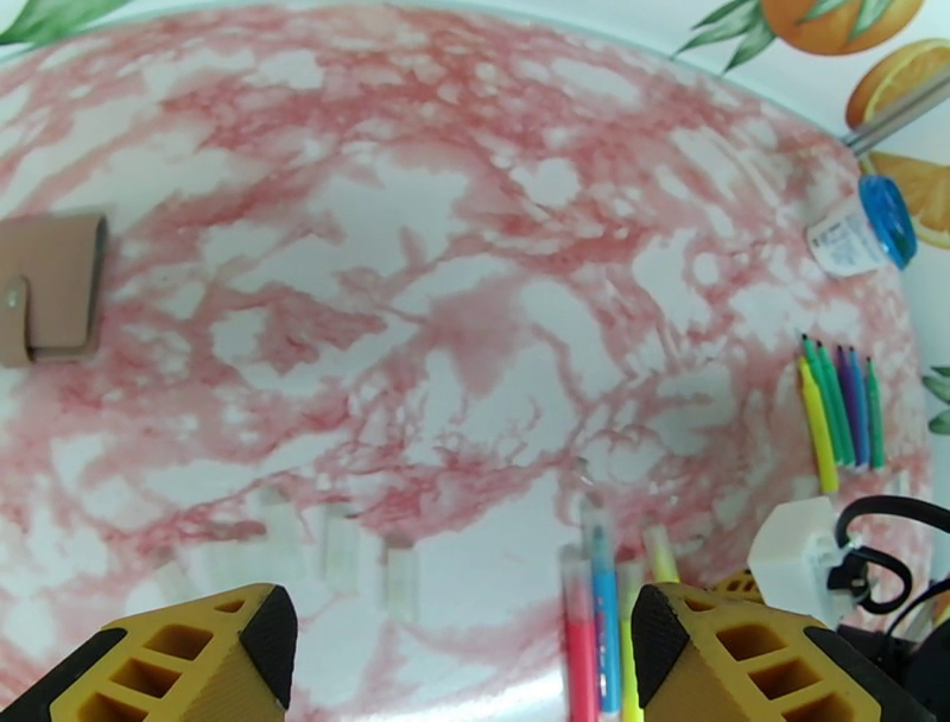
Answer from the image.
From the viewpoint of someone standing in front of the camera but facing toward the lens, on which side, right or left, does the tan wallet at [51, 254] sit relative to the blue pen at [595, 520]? right
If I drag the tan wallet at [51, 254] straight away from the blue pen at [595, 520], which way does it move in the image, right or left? left
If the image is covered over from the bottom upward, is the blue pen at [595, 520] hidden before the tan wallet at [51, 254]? yes
